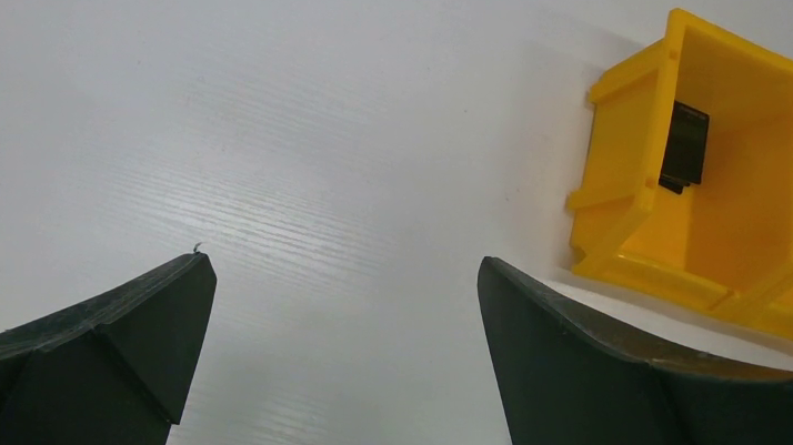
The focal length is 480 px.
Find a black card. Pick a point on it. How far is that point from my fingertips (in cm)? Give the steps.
Where the fingertips would meet: pixel (343, 264), depth ≈ 14.9 cm
Black card: pixel (683, 145), depth ≈ 37.6 cm
Ahead = object depth − fingertip depth = 37.6 − 14.9 = 22.7 cm
Right of the fingertips ≈ 26.1 cm
Down from the fingertips ≈ -6.8 cm
Total distance = √(ahead² + right² + down²) = √(22.7² + 26.1² + (-6.8)²) = 35.3 cm
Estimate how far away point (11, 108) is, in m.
0.287
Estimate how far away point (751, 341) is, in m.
0.374
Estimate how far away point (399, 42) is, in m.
0.349
